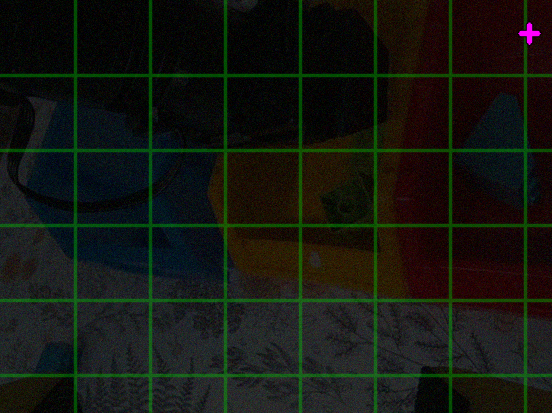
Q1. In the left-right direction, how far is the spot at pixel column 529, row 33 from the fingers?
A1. Right: 170 mm.

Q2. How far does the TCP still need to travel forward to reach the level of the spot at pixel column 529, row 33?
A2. 222 mm.

